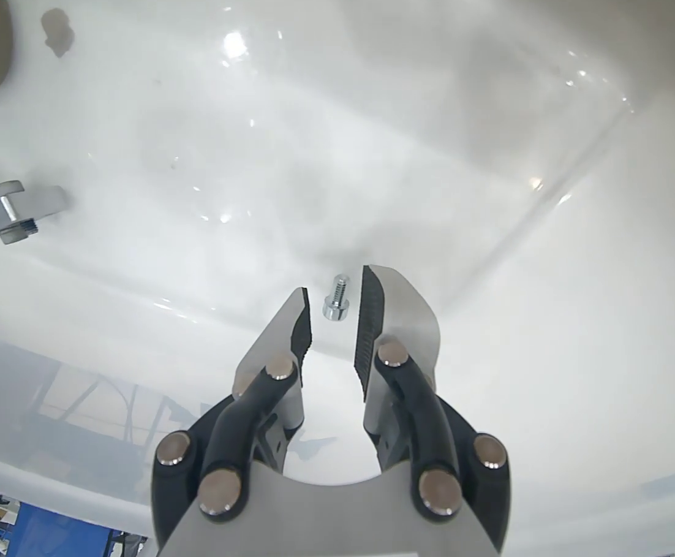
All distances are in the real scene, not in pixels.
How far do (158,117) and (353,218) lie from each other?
8.4cm

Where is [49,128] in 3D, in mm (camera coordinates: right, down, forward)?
(-115, -60, 111)

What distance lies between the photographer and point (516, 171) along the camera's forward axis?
0.370 ft

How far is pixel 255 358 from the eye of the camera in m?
0.092

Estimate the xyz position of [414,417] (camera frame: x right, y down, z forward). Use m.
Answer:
(0.019, 0.035, 0.072)

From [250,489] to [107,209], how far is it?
0.139m

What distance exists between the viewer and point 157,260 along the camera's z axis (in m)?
0.155

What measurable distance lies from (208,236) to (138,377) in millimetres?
166

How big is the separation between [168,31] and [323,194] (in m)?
0.075

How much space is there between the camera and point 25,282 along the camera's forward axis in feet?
0.564

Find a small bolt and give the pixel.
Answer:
(336, 299)

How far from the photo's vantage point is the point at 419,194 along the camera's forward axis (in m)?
0.122

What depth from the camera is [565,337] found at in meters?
0.165

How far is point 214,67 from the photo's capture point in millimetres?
98

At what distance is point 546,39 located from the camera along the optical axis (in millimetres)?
85

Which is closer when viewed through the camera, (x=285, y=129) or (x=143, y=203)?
(x=285, y=129)

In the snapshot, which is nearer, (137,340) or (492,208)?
(492,208)
